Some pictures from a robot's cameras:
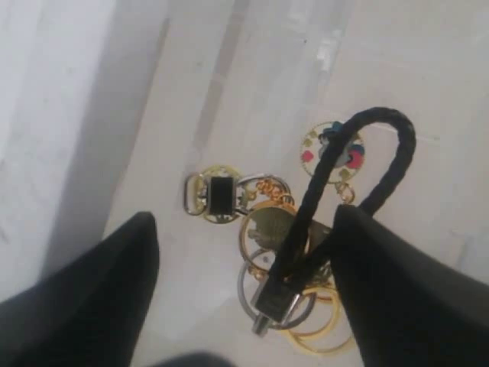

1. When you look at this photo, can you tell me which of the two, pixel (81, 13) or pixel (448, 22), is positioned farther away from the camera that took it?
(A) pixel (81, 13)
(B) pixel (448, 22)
B
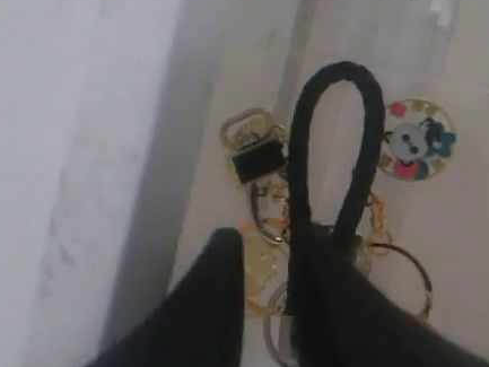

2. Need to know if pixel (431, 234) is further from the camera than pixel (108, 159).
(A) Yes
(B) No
A
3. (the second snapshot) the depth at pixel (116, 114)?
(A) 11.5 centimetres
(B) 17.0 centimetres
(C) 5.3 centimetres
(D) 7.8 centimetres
A
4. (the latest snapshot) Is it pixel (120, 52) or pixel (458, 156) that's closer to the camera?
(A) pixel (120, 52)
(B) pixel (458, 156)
A
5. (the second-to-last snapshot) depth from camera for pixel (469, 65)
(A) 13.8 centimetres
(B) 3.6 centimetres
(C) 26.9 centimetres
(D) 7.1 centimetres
C
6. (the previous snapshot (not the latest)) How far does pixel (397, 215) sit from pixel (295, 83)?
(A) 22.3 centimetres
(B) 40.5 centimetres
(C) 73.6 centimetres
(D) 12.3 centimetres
D
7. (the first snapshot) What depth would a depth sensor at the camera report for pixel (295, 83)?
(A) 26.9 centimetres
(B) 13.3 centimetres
A
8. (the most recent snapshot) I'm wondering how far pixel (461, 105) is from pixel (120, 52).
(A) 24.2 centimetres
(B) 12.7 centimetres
A
